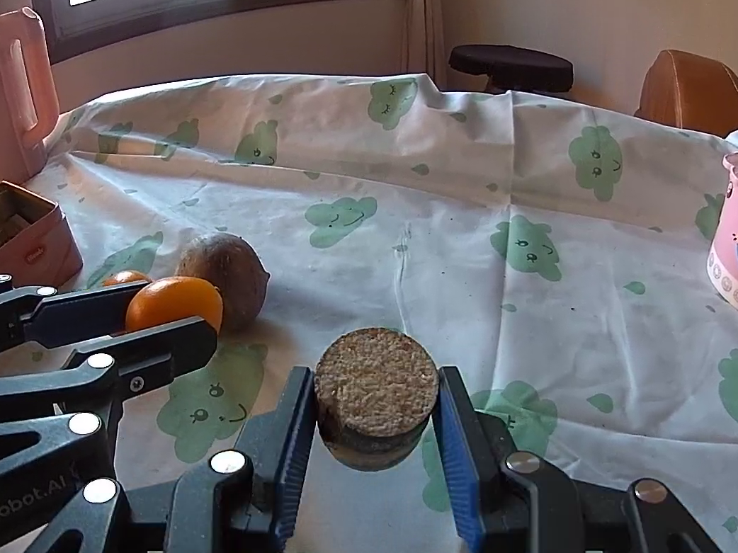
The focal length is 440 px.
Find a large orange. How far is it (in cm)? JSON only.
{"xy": [171, 298], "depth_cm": 14.4}
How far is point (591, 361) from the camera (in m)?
0.184
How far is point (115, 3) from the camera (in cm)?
97.9
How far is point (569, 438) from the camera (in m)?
0.152
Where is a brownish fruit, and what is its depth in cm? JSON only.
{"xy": [222, 260], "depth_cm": 18.8}
